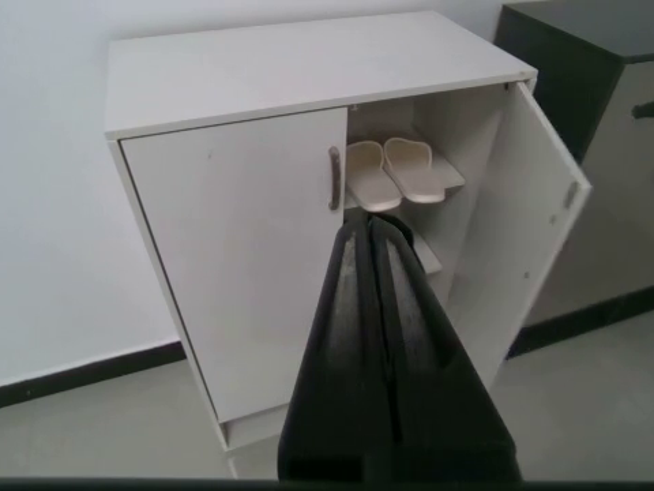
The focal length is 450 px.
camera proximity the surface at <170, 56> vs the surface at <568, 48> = the surface at <170, 56>
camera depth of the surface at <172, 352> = 1130 mm
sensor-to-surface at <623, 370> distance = 1191 mm
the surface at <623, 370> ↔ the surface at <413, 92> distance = 1103 mm
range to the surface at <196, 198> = 516 mm
